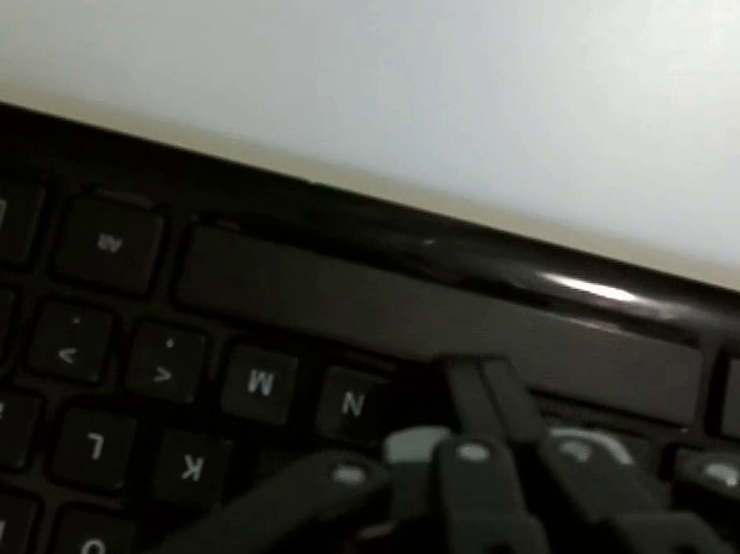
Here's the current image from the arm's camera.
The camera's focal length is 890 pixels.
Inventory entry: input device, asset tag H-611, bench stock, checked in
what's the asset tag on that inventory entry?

H-611

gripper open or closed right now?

Looks closed, fingers bunched together

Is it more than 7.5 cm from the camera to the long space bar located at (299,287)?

yes

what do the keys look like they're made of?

They look like dark plastic.

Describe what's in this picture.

A close-up of a black keyboard, seen upside down on a pale surface, with dark robot fingers reaching over the keys near the N key.

